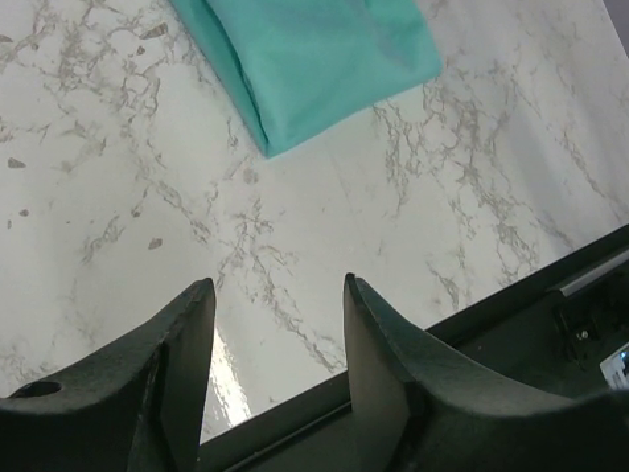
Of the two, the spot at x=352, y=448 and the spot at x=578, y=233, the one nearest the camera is the spot at x=352, y=448.
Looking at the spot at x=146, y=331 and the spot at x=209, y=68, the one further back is the spot at x=209, y=68.
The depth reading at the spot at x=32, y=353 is 308 mm.
